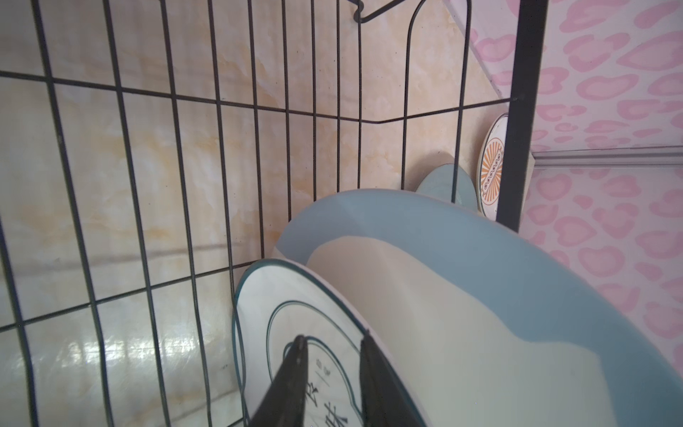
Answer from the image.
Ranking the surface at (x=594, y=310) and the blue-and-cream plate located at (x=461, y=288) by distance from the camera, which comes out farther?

I think the blue-and-cream plate located at (x=461, y=288).

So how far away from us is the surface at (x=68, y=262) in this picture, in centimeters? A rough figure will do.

The depth is 15 cm.

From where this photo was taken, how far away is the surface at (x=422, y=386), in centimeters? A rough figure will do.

Approximately 12 cm.

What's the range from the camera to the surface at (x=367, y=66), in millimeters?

The depth is 263 mm.

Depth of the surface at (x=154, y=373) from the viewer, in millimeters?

Estimated at 185 mm.

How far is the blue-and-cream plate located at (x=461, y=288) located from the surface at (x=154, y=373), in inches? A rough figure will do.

About 9 in.

